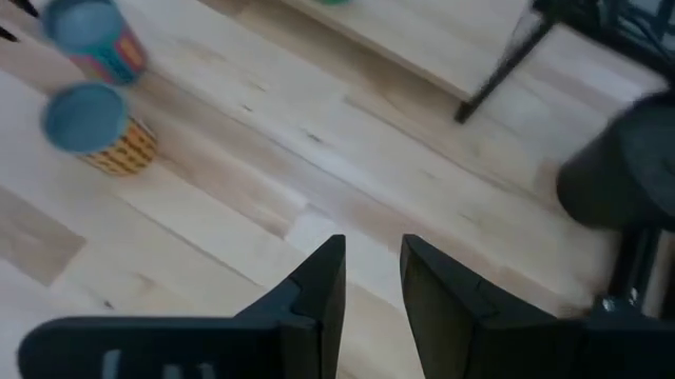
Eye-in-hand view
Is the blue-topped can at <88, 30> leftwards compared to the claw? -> Yes.
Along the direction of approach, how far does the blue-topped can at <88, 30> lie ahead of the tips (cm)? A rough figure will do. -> About 23 cm.
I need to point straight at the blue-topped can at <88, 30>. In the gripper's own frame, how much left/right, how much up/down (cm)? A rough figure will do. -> 23 cm to the left, 8 cm up.
